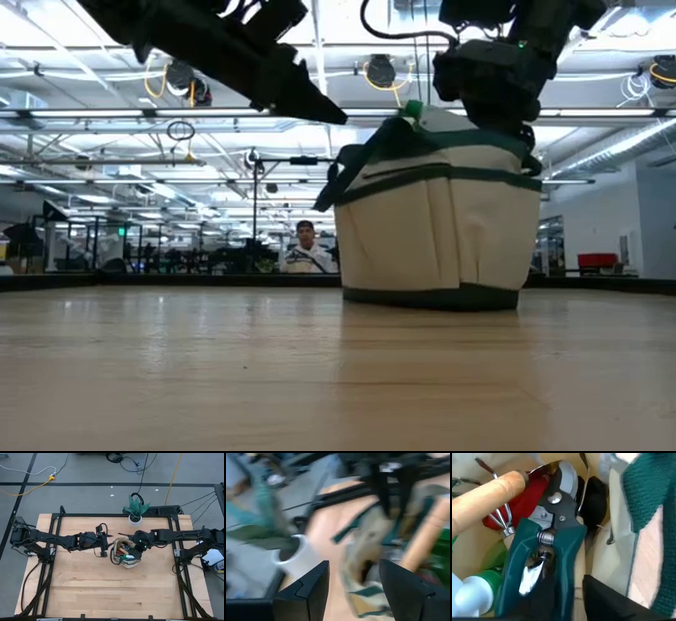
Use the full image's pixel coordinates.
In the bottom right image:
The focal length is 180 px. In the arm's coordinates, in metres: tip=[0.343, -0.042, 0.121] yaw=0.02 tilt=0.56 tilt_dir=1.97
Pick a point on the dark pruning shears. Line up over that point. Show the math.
Dark pruning shears: pixel (564, 550)
Going straight down, the gripper lands at: (567, 581)
Gap right in the image ≈ -0.001 m
Gap up in the image ≈ 0.019 m
Image right, in the arm's axes = (cos(yaw), sin(yaw)) = (cos(0.02), sin(0.02)) = (1.000, 0.020)
Image up, in the arm's axes = (-sin(yaw), cos(yaw)) = (-0.020, 1.000)
Move = gap right × image right + gap up × image up = -0.001 × (1.000, 0.020) + 0.019 × (-0.020, 1.000) = (-0.001, 0.019) m
Target = tip + move = (0.343, -0.042) + (-0.001, 0.019) = (0.342, -0.023) m
Length of the move = √((-0.001)² + 0.019²) = 0.019 m
Lined up before the move (within 0.02 m)? 0.019 < 0.02, so yes
